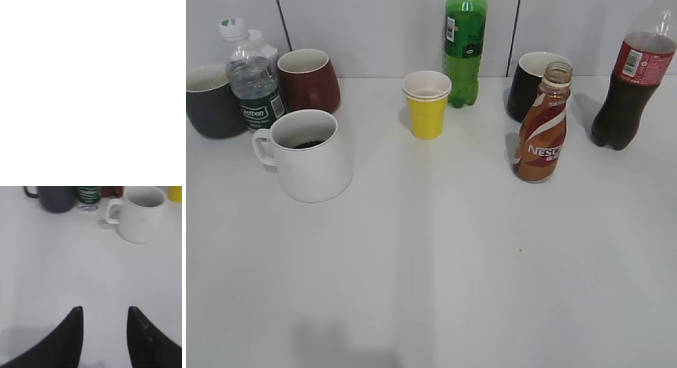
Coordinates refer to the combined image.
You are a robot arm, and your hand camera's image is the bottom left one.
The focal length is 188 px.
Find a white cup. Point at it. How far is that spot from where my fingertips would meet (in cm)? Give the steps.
Where the fingertips would meet: at (103, 319), depth ~ 12.0 cm
White cup: at (141, 213), depth ~ 34.5 cm
Forward = object depth - fingertip depth = 34.5 - 12.0 = 22.5 cm
Right of the fingertips ~ 7.2 cm
Down from the fingertips ~ -13.5 cm
Straight-line distance = sqrt(forward**2 + right**2 + down**2) = sqrt(22.5**2 + 7.2**2 + (-13.5)**2) = 27.2 cm
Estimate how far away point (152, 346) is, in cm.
7.5
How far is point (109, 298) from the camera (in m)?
0.32
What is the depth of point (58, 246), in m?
0.39
